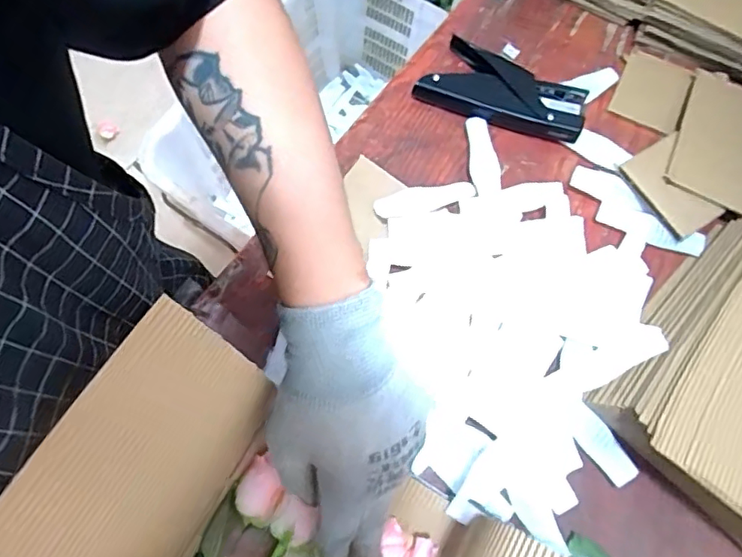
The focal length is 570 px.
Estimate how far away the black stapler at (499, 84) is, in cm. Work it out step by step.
Edges: (423, 76), (580, 133)
Real span ≈ 15.6 cm
Span in the image = √((580 − 423)² + (133 − 76)²) = 167 px
Depth = focal length × real span ÷ span in the image = 570 × 15.6 ÷ 167 = 53.2 cm
